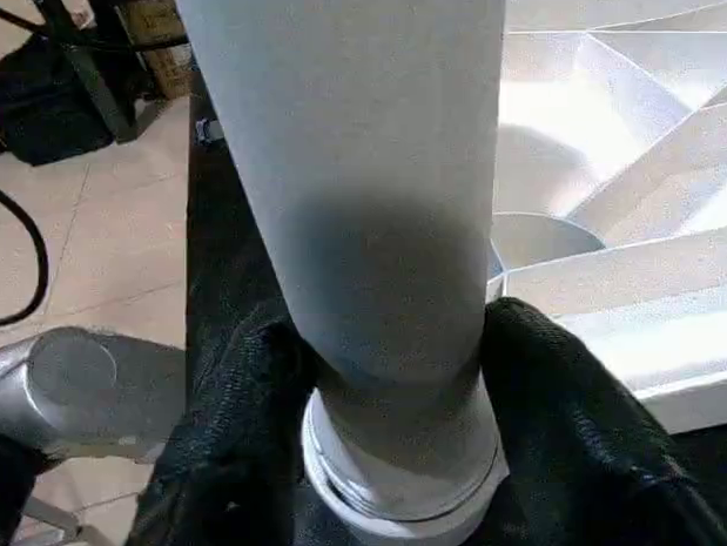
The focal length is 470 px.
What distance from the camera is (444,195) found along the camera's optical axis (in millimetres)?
67

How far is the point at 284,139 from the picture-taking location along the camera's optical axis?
0.06m

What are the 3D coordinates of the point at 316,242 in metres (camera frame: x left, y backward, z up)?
(0.007, -0.071, 0.005)

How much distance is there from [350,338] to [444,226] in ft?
0.09

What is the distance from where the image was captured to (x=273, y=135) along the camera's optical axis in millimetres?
61

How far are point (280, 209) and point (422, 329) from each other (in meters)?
0.03

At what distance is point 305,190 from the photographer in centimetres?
6.5

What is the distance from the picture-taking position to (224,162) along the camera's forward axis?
0.970 ft

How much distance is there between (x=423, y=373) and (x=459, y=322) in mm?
13

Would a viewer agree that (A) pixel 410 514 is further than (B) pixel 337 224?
Yes

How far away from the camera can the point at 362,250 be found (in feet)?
0.23

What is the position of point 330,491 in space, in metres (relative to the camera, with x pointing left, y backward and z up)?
(0.009, -0.121, -0.058)

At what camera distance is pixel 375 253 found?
0.229 ft

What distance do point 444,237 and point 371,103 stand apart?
0.02m

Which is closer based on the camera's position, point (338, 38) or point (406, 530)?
point (338, 38)

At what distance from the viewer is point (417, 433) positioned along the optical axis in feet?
0.32

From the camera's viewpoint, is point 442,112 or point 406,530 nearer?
point 442,112

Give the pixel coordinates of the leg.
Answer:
(361,170)
